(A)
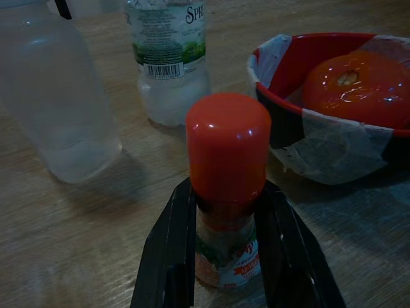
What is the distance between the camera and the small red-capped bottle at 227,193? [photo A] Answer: 79 mm
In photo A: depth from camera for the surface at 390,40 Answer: 180 mm
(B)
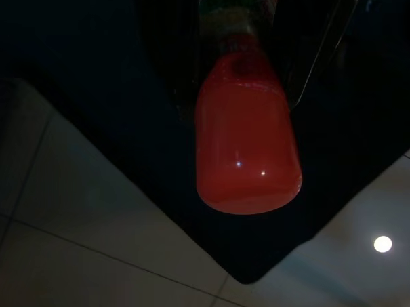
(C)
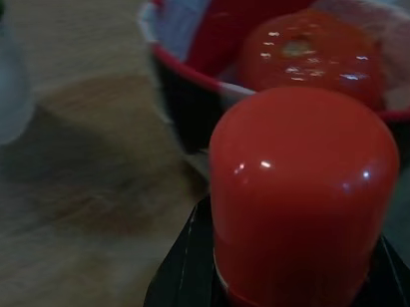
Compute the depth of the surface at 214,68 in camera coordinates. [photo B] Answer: 74 mm
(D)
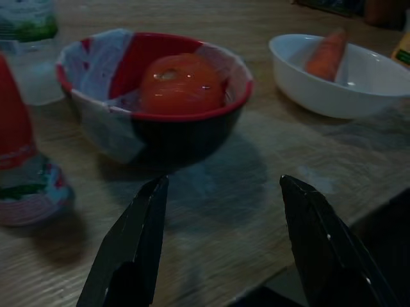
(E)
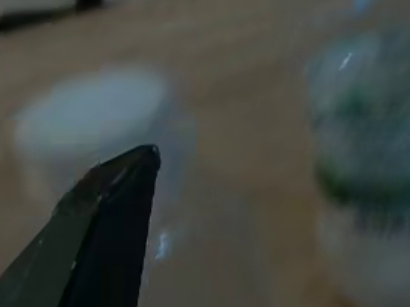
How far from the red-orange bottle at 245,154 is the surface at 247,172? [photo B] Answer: 4 mm
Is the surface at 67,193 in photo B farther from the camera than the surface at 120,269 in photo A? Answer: yep
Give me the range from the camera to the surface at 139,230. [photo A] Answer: 156 mm
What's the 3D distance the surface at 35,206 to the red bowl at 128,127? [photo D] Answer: 70 mm
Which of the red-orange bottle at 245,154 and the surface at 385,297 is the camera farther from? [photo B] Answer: the surface at 385,297
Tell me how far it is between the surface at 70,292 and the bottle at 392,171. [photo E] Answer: 137 mm
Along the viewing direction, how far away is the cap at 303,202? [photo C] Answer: 53 mm
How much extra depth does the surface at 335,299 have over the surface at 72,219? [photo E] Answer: 148 mm
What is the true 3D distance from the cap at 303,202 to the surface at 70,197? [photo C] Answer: 144 mm
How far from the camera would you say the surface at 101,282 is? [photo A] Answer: 136 mm
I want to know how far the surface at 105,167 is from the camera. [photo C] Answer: 195 mm
